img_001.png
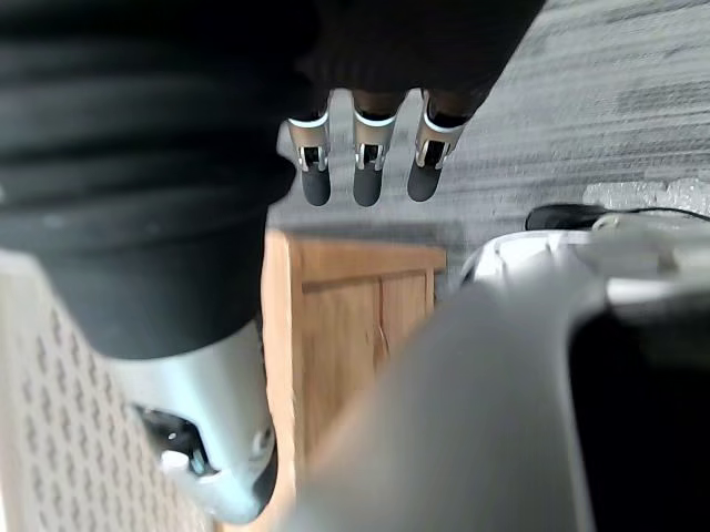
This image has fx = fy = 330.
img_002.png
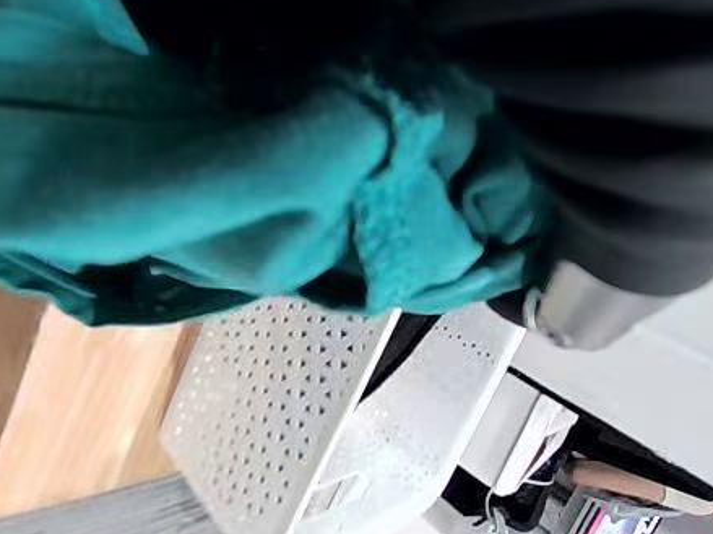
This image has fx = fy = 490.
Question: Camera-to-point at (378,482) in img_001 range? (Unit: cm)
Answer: 10.9

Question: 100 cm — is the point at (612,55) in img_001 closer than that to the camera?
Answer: yes

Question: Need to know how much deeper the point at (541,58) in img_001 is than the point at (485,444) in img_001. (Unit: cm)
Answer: 40.9

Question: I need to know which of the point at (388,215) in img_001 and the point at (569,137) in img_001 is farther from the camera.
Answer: point at (388,215) in img_001

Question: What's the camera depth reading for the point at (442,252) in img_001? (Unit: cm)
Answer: 59.9

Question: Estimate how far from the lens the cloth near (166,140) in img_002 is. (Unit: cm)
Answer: 8.4

